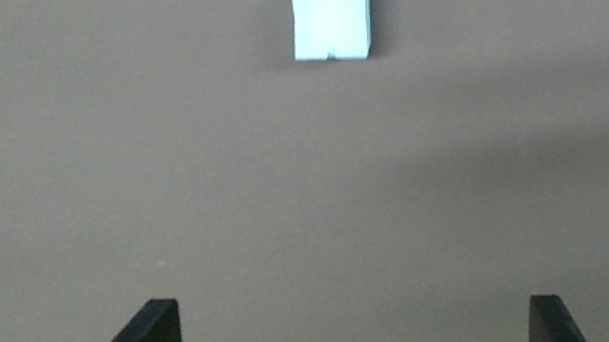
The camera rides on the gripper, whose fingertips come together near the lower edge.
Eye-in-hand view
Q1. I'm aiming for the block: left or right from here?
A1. From what I can see, left.

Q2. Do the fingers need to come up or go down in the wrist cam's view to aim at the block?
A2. Camera frame says up.

